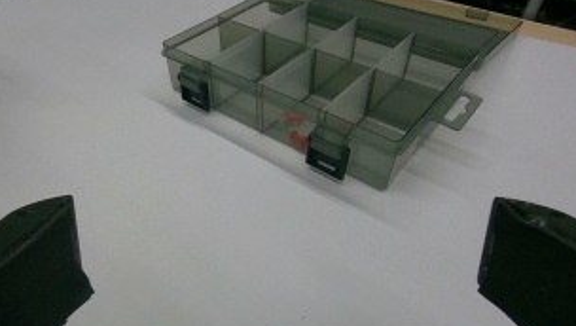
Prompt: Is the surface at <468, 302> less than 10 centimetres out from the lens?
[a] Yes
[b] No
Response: [b]

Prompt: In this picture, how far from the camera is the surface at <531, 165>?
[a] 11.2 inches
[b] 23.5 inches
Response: [a]

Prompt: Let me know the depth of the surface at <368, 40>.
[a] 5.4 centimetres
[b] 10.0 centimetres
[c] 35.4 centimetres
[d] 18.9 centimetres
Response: [c]

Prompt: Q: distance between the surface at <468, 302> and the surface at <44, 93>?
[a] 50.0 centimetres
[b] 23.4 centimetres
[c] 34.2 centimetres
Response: [c]

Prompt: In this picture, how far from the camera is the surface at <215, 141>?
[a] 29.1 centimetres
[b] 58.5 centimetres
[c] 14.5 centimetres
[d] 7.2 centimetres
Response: [a]

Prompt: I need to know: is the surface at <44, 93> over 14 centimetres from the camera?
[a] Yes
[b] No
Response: [a]

